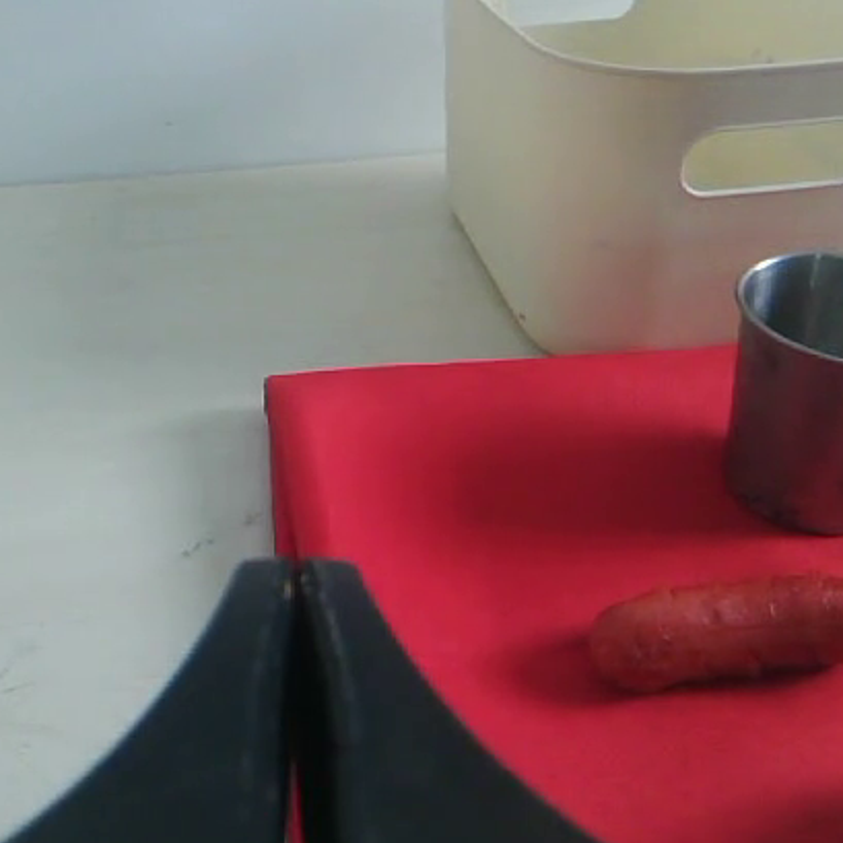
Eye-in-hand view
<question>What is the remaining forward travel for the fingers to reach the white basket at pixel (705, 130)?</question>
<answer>approx. 31.9 cm</answer>
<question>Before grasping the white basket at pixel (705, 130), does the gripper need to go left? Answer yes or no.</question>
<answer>no</answer>
